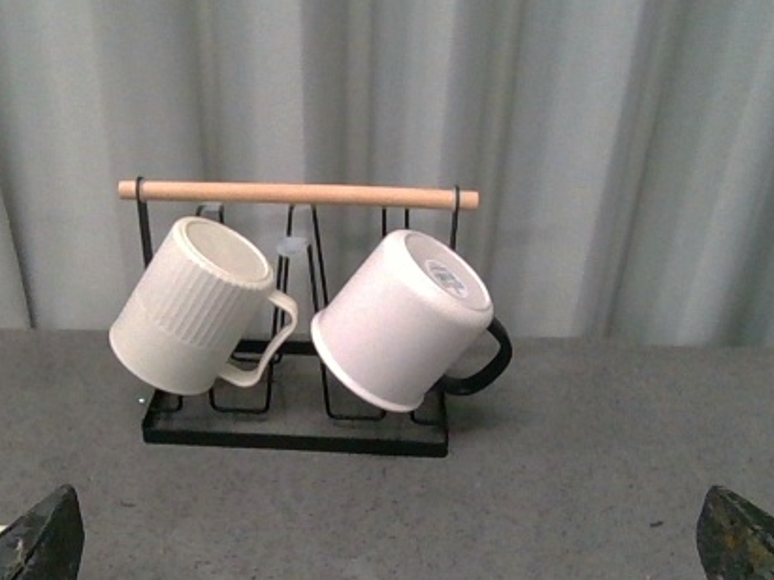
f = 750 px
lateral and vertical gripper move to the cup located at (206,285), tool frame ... Left 7.6 centimeters, down 13.6 centimeters.
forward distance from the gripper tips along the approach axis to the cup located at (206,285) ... 34.3 centimeters.
